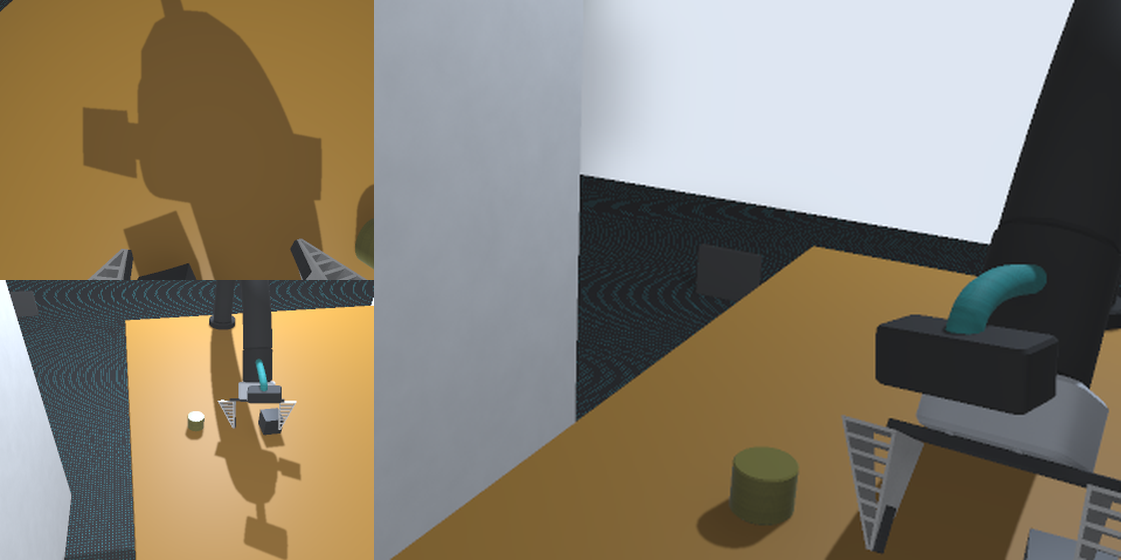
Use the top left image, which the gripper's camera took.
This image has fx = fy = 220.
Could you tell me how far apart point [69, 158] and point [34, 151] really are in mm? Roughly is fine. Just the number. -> 41
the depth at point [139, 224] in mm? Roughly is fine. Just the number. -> 150
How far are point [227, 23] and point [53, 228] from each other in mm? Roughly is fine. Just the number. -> 225
